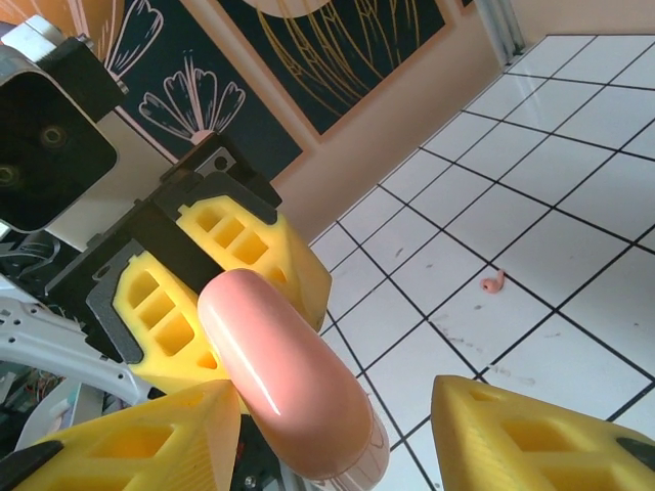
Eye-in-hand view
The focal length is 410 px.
Input: I'd like to know which is nearer the camera: point [266, 49] or point [15, 125].
Output: Point [15, 125], I think.
Input: Quick one: point [620, 64] or point [426, 140], which is farther out from the camera?
Output: My answer is point [426, 140].
Input: In this image, is point [117, 329] over 21 centimetres away from the camera?
Output: no
Input: Of point [595, 463] and point [301, 153], which one is farther from the camera?
Output: My answer is point [301, 153].
Input: What's the spatial distance between point [595, 463] and point [301, 153]?
Output: That's roughly 72.3 centimetres.
Input: How far is point [15, 125] away from point [426, 140]?
Output: Around 69.2 centimetres, point to point.
